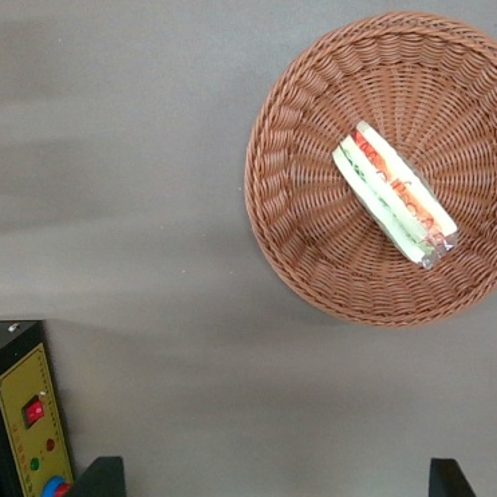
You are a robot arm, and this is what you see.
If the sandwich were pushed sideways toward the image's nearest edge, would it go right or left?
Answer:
Right.
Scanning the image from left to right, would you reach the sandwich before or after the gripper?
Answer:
After.
